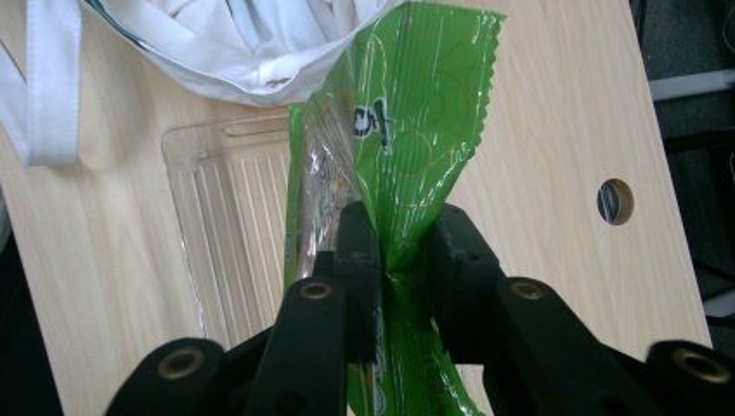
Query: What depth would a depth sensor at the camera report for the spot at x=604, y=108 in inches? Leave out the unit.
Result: 15.5
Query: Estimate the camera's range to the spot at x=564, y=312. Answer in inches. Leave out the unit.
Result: 2.5
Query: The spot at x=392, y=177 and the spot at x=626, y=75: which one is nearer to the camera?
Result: spot at x=392, y=177
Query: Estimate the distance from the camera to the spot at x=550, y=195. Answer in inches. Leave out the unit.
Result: 14.6
